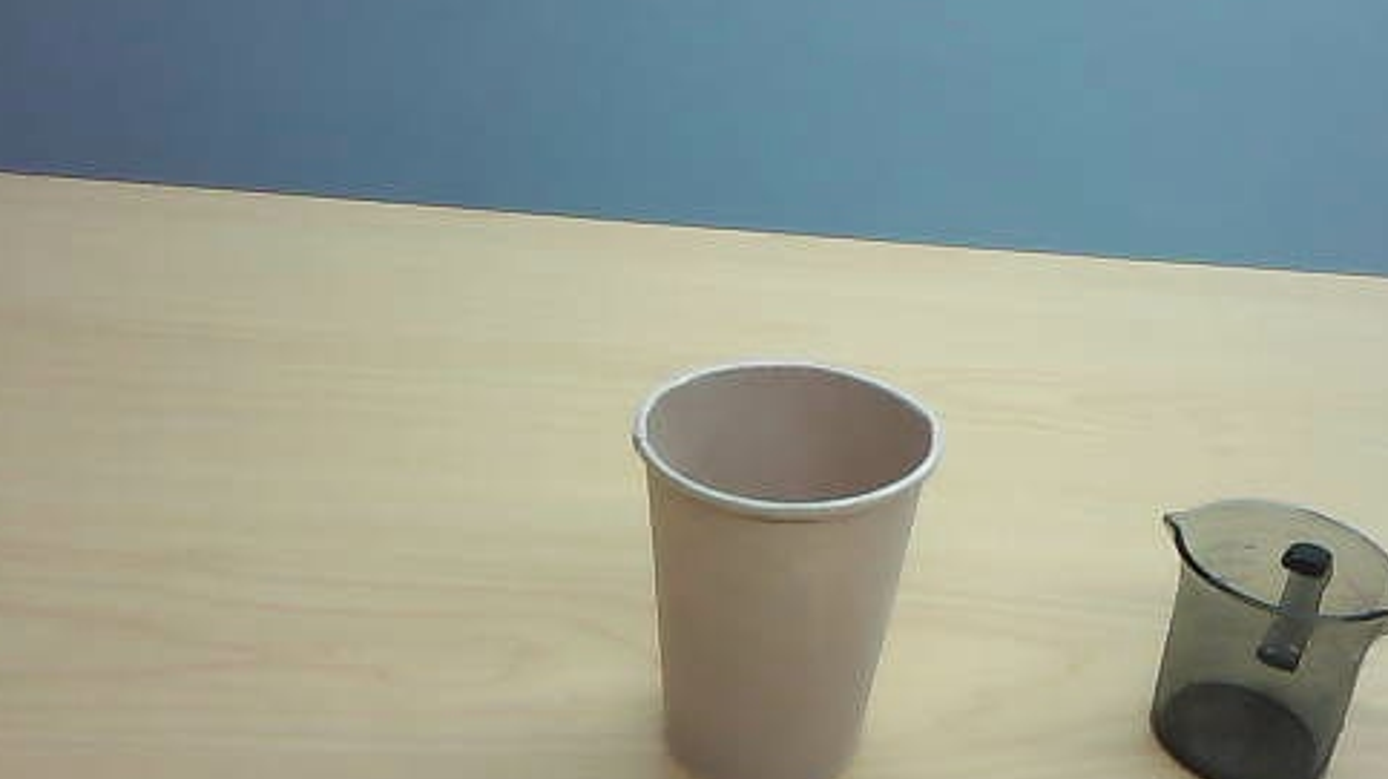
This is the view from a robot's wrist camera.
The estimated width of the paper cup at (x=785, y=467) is 0.059 m.
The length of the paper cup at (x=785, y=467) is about 0.108 m.
